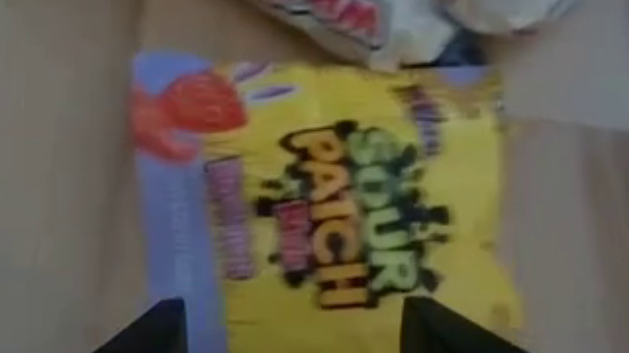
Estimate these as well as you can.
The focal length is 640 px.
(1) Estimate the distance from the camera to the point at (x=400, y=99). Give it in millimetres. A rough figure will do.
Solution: Approximately 147 mm.
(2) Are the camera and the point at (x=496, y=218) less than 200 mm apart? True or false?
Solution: True.
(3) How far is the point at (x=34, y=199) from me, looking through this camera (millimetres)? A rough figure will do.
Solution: Approximately 128 mm.
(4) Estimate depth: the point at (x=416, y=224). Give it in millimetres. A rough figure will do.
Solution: Approximately 136 mm.
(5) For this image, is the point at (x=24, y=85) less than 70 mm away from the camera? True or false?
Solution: False.
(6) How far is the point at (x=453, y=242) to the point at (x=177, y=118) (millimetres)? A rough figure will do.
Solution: Approximately 63 mm.
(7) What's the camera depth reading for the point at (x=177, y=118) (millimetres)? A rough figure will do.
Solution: Approximately 128 mm.
